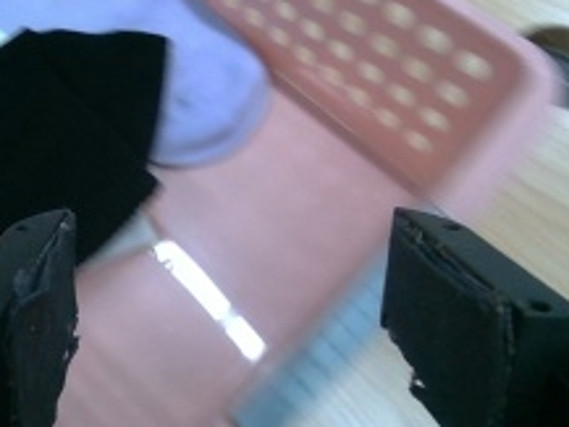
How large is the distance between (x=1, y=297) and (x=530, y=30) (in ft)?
0.987

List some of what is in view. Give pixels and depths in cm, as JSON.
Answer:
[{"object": "pink basket", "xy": [363, 27], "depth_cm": 22.0}, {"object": "black cloth", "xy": [22, 132], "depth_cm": 21.7}]

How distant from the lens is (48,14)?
26.2 cm

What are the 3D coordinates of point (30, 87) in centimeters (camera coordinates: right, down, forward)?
(-10.7, -5.4, 22.6)

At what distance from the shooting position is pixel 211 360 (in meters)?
0.217

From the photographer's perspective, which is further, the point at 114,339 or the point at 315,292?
the point at 315,292

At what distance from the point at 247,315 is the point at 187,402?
4.1 cm

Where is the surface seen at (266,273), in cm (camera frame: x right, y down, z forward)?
(-0.8, 2.5, 23.3)

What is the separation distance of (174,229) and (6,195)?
0.225ft

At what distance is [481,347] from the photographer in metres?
0.081

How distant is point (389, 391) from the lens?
224mm

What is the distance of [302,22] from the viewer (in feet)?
0.785

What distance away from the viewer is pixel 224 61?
0.262m

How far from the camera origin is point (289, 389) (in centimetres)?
13.7

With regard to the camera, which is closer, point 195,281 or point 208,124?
point 195,281

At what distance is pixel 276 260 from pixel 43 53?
13.6 cm

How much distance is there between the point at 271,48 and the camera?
0.261m

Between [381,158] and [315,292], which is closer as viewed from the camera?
[315,292]
